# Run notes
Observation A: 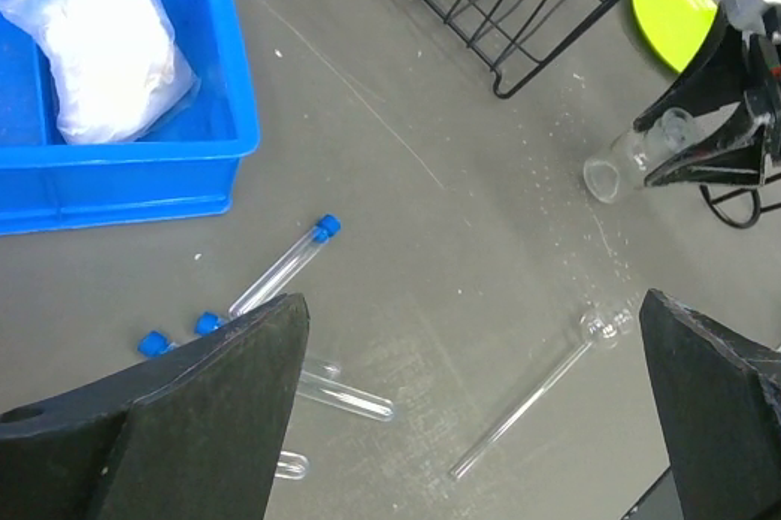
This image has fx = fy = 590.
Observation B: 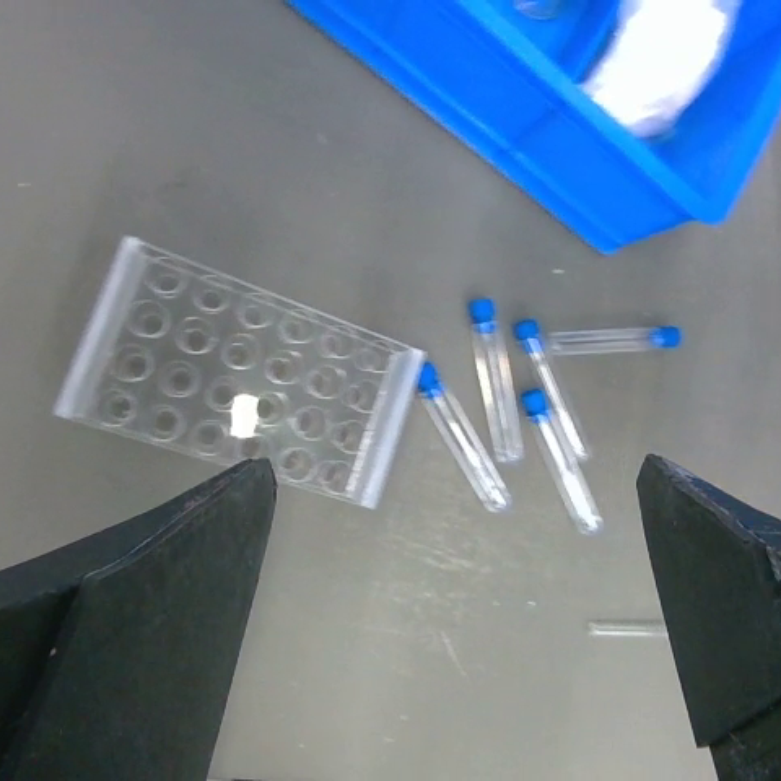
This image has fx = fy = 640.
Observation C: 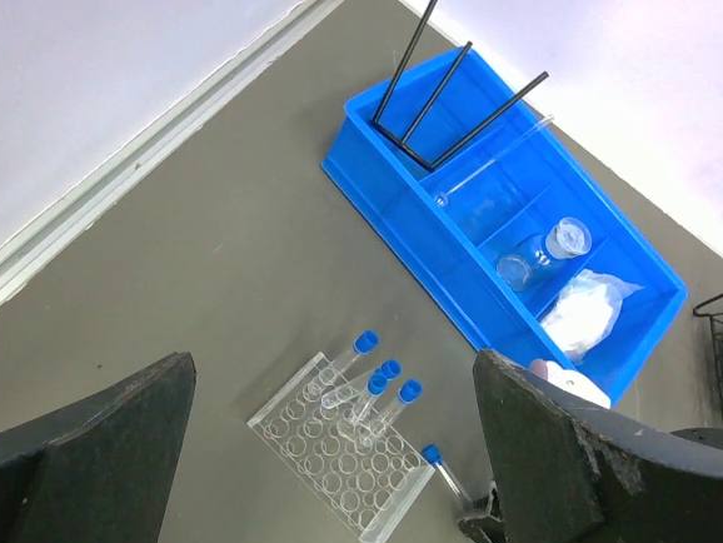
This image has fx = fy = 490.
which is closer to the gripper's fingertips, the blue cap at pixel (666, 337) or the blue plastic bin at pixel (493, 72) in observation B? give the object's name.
The blue plastic bin.
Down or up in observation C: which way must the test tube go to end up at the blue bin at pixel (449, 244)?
Up.
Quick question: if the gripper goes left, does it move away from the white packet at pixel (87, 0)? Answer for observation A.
Nope.
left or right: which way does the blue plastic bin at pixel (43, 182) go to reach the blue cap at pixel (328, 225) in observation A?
Right.
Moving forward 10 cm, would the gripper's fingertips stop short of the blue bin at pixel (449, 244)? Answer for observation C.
Yep.
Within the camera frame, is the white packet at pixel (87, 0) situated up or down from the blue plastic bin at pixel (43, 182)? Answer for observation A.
Up.
